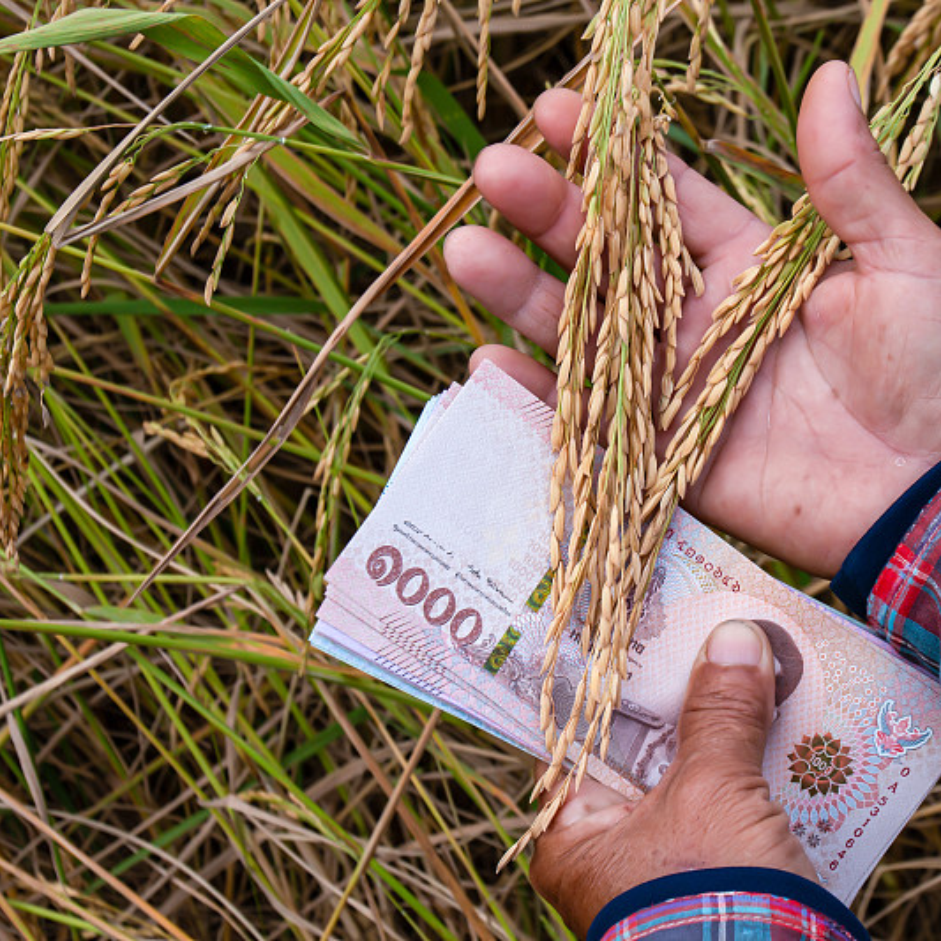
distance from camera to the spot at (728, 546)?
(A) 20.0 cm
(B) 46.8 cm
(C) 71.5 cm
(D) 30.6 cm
D
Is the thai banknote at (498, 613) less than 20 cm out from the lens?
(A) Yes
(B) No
B
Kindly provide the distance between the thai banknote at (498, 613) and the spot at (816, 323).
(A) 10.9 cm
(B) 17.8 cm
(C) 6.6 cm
A
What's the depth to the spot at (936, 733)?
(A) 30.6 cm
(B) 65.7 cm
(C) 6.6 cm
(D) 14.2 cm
A
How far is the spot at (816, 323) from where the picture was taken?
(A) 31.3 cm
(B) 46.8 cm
A
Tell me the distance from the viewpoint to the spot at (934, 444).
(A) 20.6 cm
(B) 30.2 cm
B
